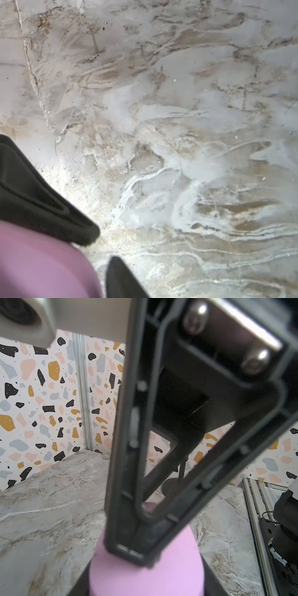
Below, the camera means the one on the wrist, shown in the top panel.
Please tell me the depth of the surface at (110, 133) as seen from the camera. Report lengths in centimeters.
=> It's 37 centimeters away.
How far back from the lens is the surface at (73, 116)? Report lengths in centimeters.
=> The surface at (73, 116) sits about 37 centimeters away.
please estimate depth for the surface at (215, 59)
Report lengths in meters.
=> 0.35 meters or so.
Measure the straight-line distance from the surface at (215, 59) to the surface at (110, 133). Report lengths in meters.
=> Looks like 0.13 meters.
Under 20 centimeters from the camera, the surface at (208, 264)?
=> no
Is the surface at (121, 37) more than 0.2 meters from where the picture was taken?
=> yes
